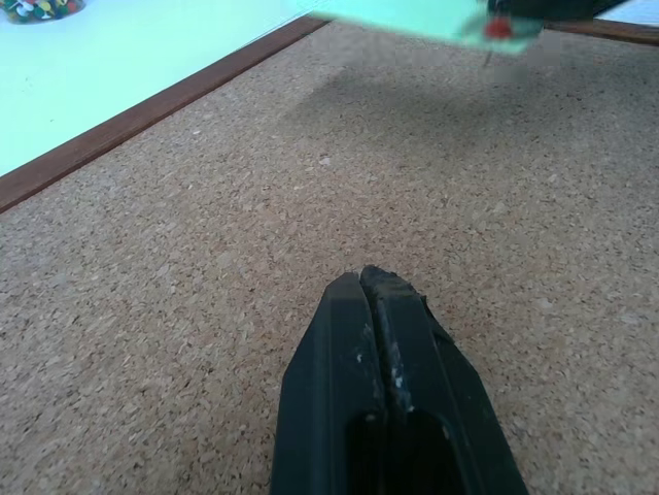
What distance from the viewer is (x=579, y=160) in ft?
0.462

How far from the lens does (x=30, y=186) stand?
0.479 feet

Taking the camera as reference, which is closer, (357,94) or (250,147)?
(250,147)

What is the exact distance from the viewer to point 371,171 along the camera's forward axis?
5.63 inches

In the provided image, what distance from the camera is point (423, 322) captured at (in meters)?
0.074

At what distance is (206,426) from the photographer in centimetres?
8.8

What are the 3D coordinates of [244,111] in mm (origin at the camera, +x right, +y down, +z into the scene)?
(-37, -61, 177)

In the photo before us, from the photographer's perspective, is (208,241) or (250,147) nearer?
(208,241)

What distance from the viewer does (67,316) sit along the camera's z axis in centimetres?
10.9

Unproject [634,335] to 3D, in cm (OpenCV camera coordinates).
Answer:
(7.3, 2.0, 9.6)

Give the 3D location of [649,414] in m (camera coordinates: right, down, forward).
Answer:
(0.067, 0.034, 0.084)

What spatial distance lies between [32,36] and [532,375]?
0.390 metres

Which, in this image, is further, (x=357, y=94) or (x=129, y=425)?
(x=357, y=94)

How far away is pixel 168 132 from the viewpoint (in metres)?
0.169

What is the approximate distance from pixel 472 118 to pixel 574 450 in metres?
0.125

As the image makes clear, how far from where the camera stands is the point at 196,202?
138 millimetres

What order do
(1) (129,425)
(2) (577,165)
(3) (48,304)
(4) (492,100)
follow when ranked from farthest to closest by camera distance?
1. (4) (492,100)
2. (2) (577,165)
3. (3) (48,304)
4. (1) (129,425)

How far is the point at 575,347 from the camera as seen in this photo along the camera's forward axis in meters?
0.095

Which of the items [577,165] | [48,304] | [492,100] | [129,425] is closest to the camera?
[129,425]

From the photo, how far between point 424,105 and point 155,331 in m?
0.136

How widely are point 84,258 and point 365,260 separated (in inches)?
3.37

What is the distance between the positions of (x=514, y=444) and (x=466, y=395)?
0.095ft

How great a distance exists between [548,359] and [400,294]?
4.1 centimetres
